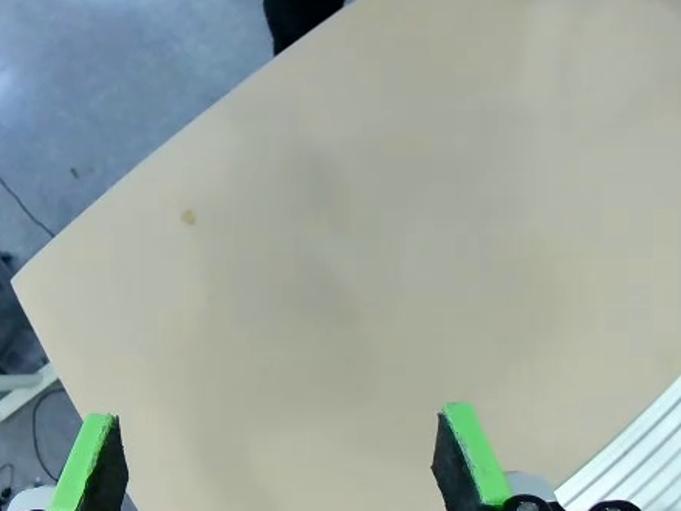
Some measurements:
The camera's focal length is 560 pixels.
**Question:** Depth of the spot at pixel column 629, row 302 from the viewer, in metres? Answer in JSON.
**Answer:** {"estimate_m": 0.576}

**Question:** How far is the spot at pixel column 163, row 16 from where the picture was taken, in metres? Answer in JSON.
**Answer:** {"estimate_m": 1.739}

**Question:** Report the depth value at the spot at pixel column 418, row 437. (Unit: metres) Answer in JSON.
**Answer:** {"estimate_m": 0.579}

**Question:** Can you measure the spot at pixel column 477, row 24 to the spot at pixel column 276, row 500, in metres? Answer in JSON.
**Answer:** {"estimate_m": 0.617}

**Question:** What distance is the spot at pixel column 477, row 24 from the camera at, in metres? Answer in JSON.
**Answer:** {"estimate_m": 0.652}

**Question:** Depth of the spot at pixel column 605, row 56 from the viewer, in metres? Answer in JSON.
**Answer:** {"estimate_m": 0.626}

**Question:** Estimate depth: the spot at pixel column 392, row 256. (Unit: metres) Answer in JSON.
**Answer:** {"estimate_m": 0.616}

